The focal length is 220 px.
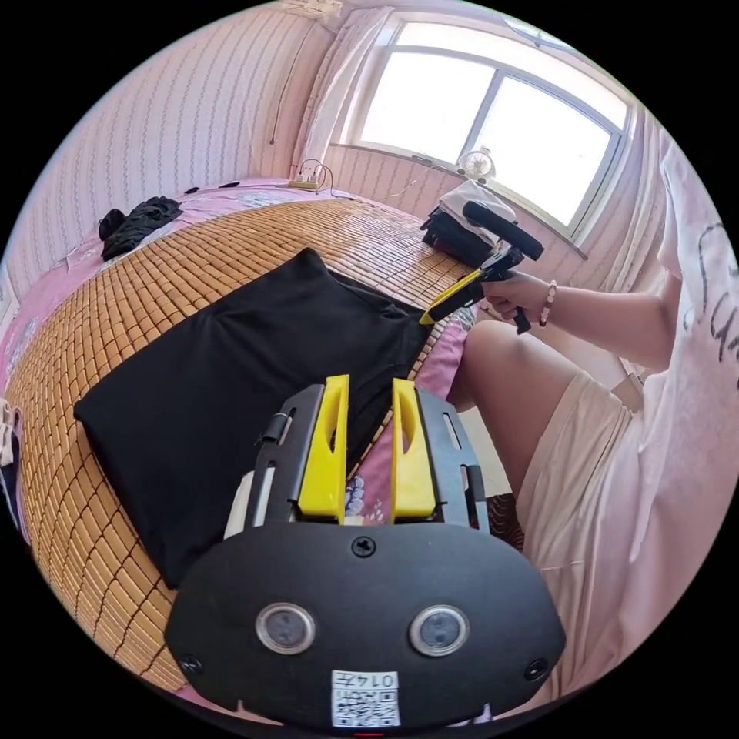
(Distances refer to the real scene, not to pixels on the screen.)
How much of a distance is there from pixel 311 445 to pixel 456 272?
670 mm

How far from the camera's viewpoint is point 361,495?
0.19 m

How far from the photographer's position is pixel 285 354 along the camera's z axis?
0.25m

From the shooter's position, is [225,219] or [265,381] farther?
[225,219]

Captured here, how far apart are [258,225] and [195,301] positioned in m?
0.40

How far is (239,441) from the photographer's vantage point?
0.18 metres

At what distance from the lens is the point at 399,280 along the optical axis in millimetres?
440

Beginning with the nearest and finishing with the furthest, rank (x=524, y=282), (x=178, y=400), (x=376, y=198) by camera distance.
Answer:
(x=178, y=400) < (x=524, y=282) < (x=376, y=198)

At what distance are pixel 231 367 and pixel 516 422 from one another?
37.4cm

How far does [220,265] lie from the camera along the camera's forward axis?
0.34 m

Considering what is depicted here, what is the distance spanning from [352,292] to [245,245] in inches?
12.42

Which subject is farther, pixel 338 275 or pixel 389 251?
pixel 389 251

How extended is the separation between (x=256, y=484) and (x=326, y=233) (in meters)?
0.65

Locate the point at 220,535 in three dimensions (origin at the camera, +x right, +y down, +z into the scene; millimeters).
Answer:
(-127, 131, 125)

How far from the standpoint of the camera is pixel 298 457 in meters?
0.07

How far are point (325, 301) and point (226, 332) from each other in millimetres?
157

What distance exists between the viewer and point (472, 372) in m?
0.37

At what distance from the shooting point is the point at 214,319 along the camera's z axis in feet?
0.82

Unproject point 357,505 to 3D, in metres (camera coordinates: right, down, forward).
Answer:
(-0.014, 0.122, 0.188)

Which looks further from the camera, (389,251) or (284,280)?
(389,251)

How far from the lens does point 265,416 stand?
20.0 cm

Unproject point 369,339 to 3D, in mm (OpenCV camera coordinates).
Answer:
(-5, -53, 299)

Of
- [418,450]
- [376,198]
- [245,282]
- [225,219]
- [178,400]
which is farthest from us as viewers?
[376,198]
